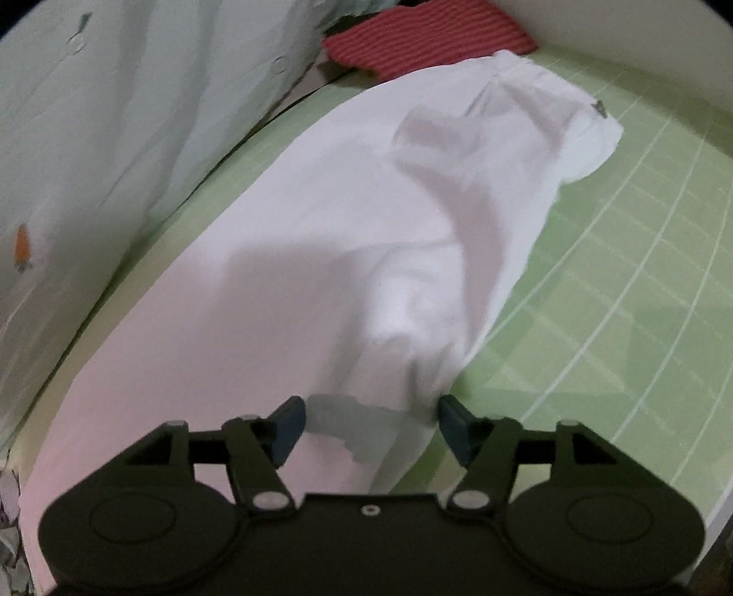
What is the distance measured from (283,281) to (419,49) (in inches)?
15.24

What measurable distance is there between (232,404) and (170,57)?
40.5cm

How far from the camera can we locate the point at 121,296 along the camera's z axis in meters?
0.39

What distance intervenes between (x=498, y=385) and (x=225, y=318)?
0.21 m

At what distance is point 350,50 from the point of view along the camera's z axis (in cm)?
38.6

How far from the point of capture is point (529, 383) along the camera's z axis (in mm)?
173

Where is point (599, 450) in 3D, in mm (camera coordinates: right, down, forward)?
(58, 34, 68)

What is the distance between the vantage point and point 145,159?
335 mm

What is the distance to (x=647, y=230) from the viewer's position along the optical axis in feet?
0.61

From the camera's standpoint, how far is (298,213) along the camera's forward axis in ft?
0.90

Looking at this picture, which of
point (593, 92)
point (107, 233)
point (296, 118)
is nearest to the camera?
point (593, 92)

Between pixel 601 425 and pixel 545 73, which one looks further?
pixel 545 73

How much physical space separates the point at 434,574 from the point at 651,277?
230 millimetres

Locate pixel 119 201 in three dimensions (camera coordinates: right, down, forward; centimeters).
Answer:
(-33.6, -15.4, 33.9)

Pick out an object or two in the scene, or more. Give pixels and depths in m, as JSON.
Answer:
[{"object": "red striped cloth", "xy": [425, 41], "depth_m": 0.364}]

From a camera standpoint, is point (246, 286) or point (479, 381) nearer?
point (479, 381)

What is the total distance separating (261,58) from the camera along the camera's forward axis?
13.97 inches

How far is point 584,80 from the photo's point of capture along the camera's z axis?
30.2 cm
